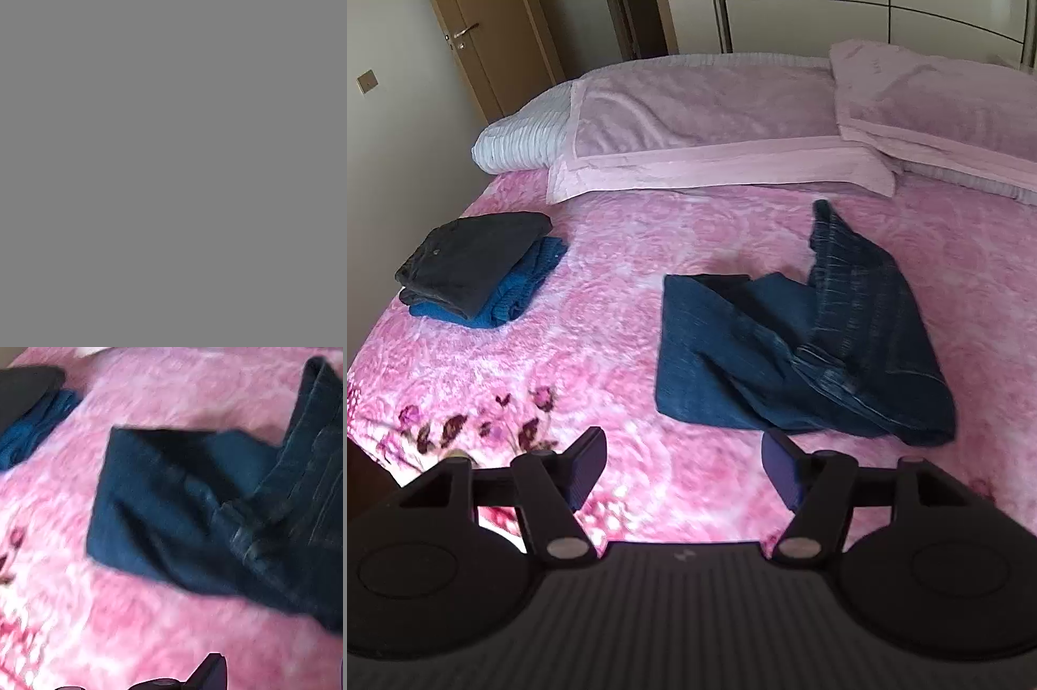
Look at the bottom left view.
what is the distance from camera to point [195, 623] minus the distance to point [312, 597]
(in mm) -> 69 mm
Which is further off, point [79, 622] or point [259, 641]? -> Point [79, 622]
What's the camera's distance to point [220, 570], in mm? -> 450 mm
Is point [63, 411] more distant from the camera than 500 mm? -> Yep
Distance between point [195, 623] and point [220, 570] please
(in mm) -> 62 mm
Under 910 mm from the camera, point [187, 519]? -> Yep
How far is point [79, 622] to point [187, 519], in mm? -> 174 mm
